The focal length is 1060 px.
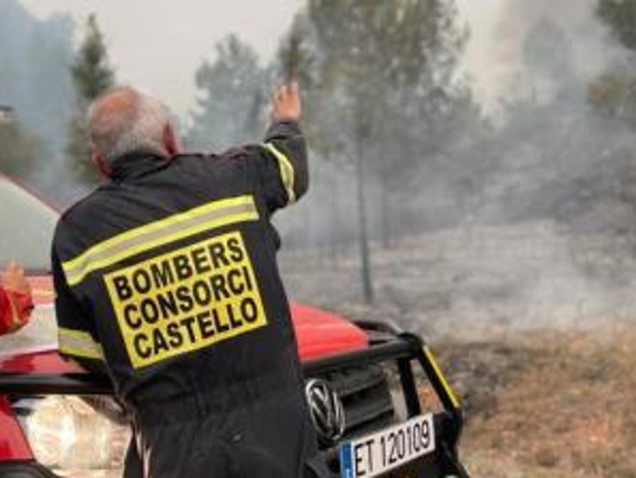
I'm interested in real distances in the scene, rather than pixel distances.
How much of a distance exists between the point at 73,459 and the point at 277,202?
0.78m

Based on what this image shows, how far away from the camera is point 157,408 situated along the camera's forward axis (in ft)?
7.39

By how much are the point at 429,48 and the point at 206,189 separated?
56.0 feet

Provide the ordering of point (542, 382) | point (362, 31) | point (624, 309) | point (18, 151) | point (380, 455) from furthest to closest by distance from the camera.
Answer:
1. point (18, 151)
2. point (362, 31)
3. point (624, 309)
4. point (542, 382)
5. point (380, 455)

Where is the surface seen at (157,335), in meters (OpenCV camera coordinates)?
(-0.34, 0.21, 2.25)

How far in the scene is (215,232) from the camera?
7.63ft

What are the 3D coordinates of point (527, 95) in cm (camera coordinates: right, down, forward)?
(766, -528, 4046)

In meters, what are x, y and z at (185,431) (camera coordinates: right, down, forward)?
(-0.28, 0.41, 2.24)

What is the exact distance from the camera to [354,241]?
36.9 meters

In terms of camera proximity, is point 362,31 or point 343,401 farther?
point 362,31

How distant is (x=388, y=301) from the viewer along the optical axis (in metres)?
19.5

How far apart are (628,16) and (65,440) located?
1792cm

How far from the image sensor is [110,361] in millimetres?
2291

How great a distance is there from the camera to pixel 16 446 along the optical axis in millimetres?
2334

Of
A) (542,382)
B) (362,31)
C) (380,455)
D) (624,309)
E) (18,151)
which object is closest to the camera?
(380,455)

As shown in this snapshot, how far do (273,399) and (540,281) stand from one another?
17087 millimetres

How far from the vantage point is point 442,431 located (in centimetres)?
327

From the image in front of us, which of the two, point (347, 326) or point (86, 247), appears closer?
point (86, 247)

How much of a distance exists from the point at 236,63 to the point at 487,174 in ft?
145

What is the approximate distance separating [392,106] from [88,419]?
16.8m

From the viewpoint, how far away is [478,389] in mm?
9715

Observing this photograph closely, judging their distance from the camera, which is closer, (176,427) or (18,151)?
(176,427)

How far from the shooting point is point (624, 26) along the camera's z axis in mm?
18949
